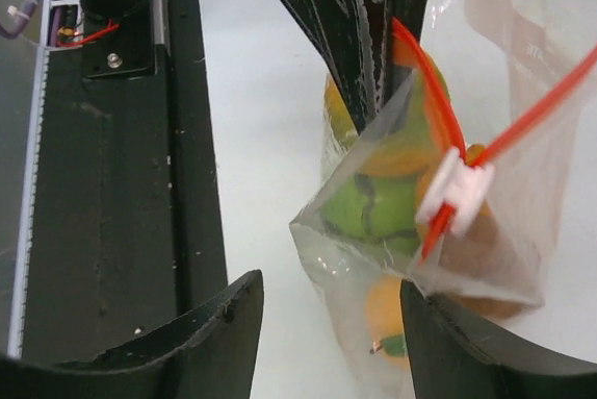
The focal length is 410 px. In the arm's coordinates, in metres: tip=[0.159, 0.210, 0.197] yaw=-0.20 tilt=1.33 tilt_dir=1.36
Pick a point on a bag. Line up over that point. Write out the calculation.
Bag: pixel (486, 113)
Going straight down, the gripper lands at: (322, 349)
Offset right in the image: about 0.161 m
Offset up in the image: about 0.229 m
Image right, in the arm's axes = (cos(yaw), sin(yaw)) = (cos(-0.20), sin(-0.20)) = (0.980, -0.199)
Image up, in the arm's axes = (-sin(yaw), cos(yaw)) = (0.199, 0.980)
Move = offset right * image right + offset up * image up = 0.161 * (0.980, -0.199) + 0.229 * (0.199, 0.980) = (0.203, 0.192) m
Target = tip + move = (0.159, 0.210) + (0.203, 0.192) = (0.362, 0.402) m
Length of the move = sqrt(0.203^2 + 0.192^2) = 0.279 m
Lined up before the move (within 0.02 m)? 0.279 >= 0.02, so no
